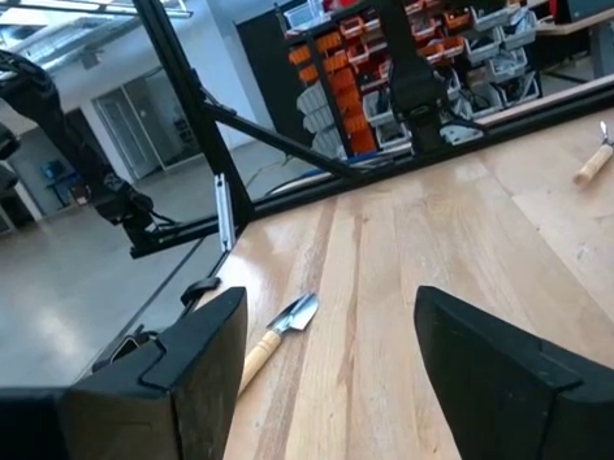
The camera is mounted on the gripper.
- With the point at (x=426, y=203) as zero, what's the depth of the point at (x=351, y=81)?
1) 1.93 metres
2) 3.83 metres
3) 7.59 metres
- 1
- With the point at (x=527, y=95) as zero, what's the depth of the point at (x=37, y=47)?
1) 1.04 metres
2) 1.57 metres
3) 2.37 metres
4) 3.59 metres
- 3
- With the point at (x=347, y=60) as zero, what's the depth of the point at (x=190, y=22)?
1) 3.94 metres
2) 7.15 metres
3) 1.20 metres
4) 2.17 metres
- 4
- From this vantage point, how far off is the point at (x=461, y=421)?
1) 0.13 metres
2) 0.08 metres
- 2
- From the point at (x=426, y=203), how far is the point at (x=190, y=22)?
1) 4.90 metres
2) 23.33 metres
3) 10.69 metres
- 1
